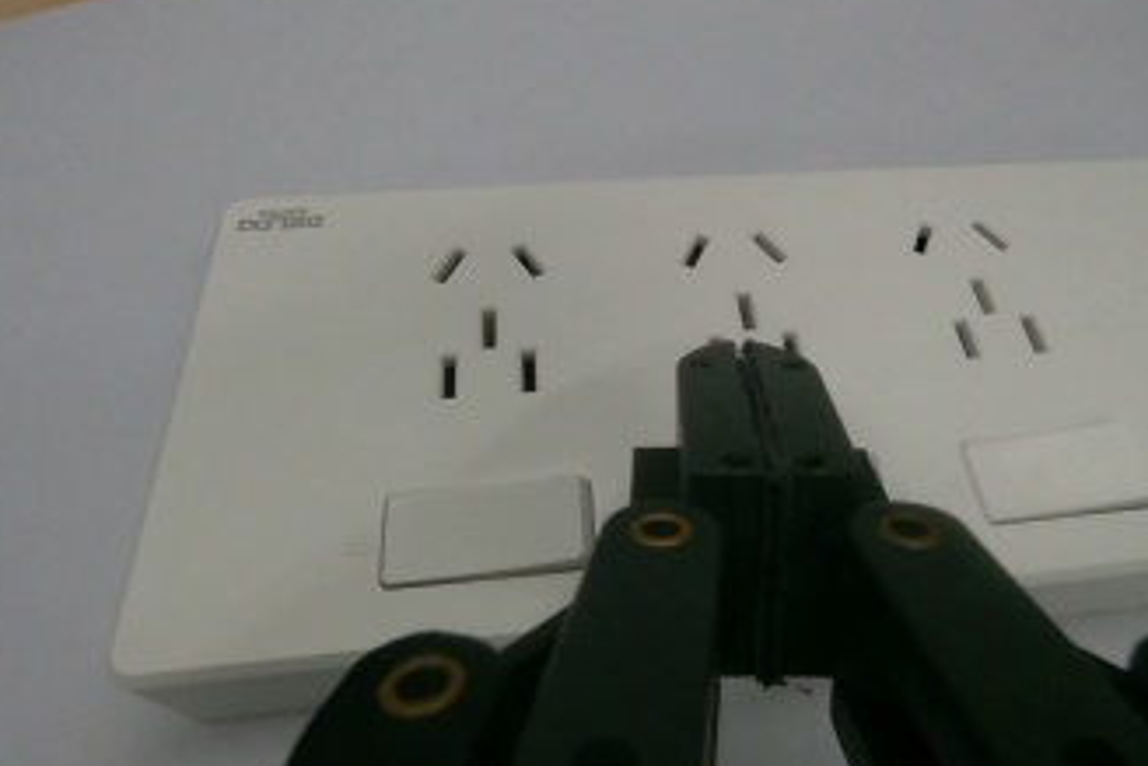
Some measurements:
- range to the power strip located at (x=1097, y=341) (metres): 0.134
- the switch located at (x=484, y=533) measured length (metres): 0.029
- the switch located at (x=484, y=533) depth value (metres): 0.107
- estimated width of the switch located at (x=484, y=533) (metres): 0.013
